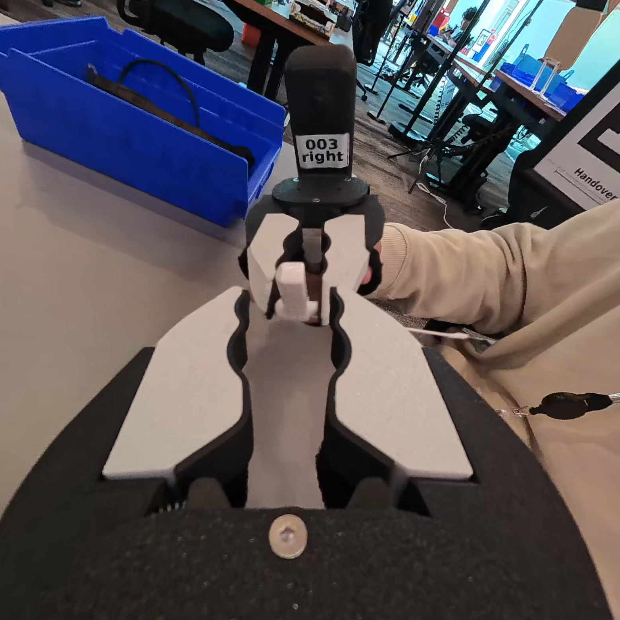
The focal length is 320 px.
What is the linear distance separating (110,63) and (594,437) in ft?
2.475

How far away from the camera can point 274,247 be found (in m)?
0.195

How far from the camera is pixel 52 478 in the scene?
5.7 centimetres

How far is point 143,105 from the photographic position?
431mm

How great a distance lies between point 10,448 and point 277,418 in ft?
0.612

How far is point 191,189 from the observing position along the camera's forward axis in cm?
38.1

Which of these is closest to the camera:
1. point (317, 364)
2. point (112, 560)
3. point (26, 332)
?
point (112, 560)

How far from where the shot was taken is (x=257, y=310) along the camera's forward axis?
0.352m

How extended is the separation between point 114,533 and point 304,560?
3.1 centimetres

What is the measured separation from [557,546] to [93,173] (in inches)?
19.54

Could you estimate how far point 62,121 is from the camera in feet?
1.116

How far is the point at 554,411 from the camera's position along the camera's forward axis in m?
0.312

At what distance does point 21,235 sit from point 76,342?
13.4 centimetres

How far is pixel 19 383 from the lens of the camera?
0.217 m

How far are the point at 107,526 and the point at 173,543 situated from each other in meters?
0.014

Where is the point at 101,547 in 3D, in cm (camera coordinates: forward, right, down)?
(4.6, -3.2, 3.5)

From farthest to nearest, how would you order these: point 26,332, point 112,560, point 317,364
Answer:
point 317,364, point 26,332, point 112,560

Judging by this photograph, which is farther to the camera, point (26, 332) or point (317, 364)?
point (317, 364)

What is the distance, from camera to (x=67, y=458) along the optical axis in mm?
61

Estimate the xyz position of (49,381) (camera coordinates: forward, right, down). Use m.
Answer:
(0.226, -0.196, 0.053)

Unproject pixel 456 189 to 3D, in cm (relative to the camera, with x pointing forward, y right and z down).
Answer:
(294.9, 127.8, -108.4)

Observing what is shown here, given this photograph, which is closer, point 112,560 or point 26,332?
point 112,560

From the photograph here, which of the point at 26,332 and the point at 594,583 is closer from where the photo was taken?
the point at 594,583
